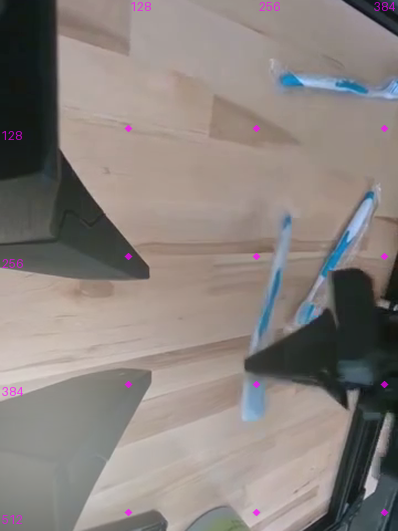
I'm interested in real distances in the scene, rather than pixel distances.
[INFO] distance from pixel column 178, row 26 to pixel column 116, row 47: 5.0 centimetres
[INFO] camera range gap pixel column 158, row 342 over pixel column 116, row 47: 7.4 centimetres
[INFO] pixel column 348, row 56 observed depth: 35.9 centimetres
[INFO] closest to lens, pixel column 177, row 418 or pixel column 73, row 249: Pixel column 73, row 249
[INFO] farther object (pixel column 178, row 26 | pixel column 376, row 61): Pixel column 376, row 61
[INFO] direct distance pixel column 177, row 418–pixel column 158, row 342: 9.3 centimetres
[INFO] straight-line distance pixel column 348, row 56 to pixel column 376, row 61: 4.7 centimetres
